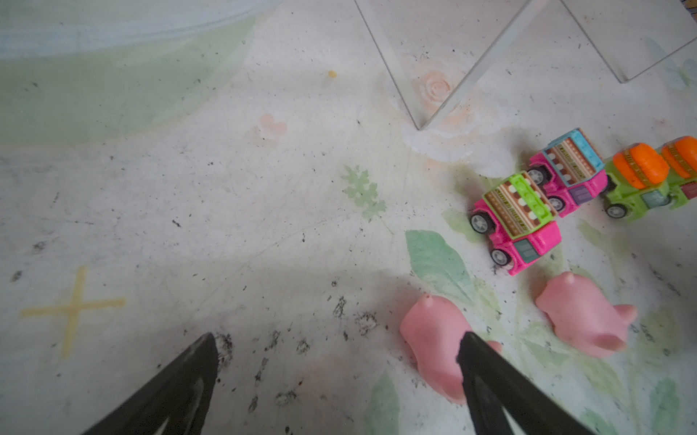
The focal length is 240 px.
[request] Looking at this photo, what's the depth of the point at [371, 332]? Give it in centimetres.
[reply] I'd say 12.5 centimetres.
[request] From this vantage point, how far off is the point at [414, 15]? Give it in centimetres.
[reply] About 21.6 centimetres from the camera.
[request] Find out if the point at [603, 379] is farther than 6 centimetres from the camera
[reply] yep
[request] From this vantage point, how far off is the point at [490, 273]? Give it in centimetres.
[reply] Maybe 15.4 centimetres.
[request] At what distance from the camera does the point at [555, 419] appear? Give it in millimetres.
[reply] Maybe 59 millimetres.
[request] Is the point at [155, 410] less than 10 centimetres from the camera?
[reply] yep
